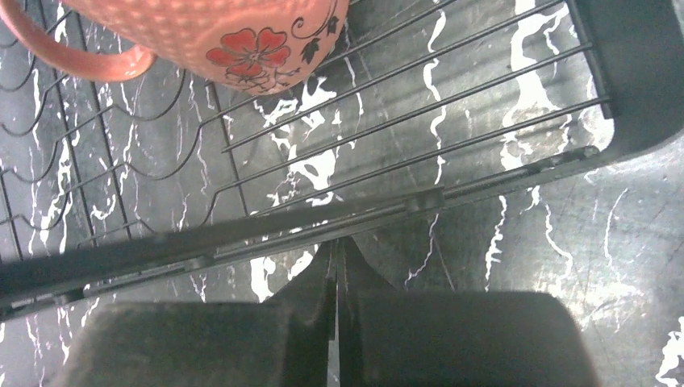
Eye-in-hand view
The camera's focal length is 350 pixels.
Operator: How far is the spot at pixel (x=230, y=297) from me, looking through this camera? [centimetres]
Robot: Maybe 20.8 centimetres.
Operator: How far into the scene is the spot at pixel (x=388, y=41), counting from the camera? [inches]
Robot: I'd estimate 6.3 inches.
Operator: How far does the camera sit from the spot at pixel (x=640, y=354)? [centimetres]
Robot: That's 12.8 centimetres.
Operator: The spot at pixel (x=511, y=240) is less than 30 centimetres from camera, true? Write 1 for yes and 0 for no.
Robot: 1
